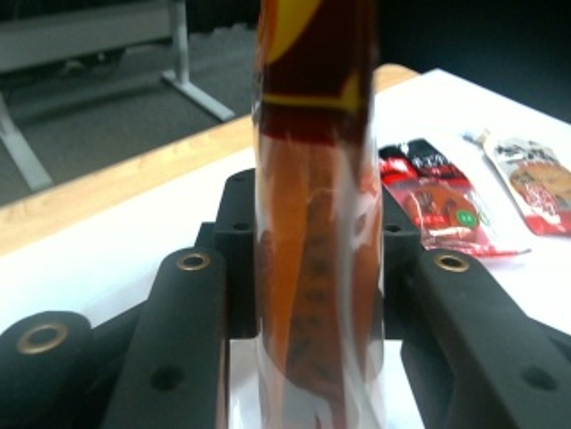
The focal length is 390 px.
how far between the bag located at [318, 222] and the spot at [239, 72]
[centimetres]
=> 211.6
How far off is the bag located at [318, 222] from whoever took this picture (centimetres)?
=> 6.6
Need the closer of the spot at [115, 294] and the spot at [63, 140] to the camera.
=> spot at [115, 294]
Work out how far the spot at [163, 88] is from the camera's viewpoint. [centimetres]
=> 185.3
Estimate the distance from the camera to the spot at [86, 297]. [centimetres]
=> 25.3
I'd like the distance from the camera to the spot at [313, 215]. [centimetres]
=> 6.6
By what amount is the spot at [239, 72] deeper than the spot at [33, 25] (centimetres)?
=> 71.8
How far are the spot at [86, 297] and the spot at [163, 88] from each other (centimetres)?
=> 179.2
